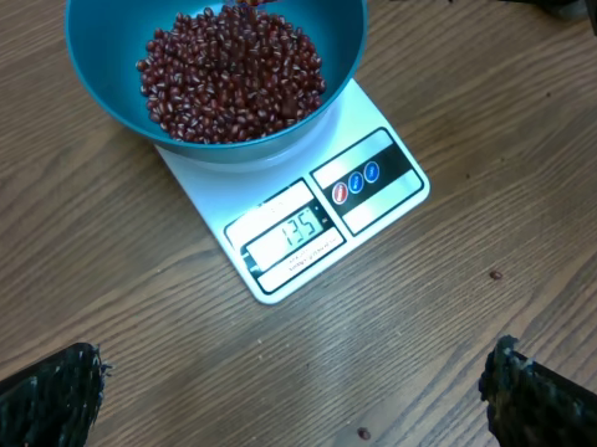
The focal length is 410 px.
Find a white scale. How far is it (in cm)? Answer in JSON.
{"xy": [292, 206], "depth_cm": 28.4}
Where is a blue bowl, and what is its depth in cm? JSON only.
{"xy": [111, 25], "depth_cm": 24.8}
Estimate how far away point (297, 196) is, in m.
0.285
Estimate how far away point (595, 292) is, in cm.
29.8
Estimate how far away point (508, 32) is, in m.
0.352
